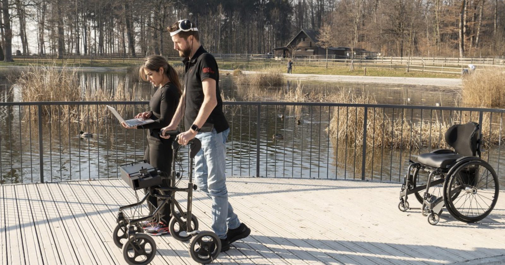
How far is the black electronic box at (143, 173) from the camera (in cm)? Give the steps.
Opposite edges: (122, 179), (158, 171)
Physical size ≈ 25.5 cm
Apparent size = sqrt((158 - 122)^2 + (179 - 171)^2) = 37 px
Focal length ≈ 520 px
Distance from the camera = focal length * physical size / apparent size = 520 * 25.5 / 37 = 358.4 cm
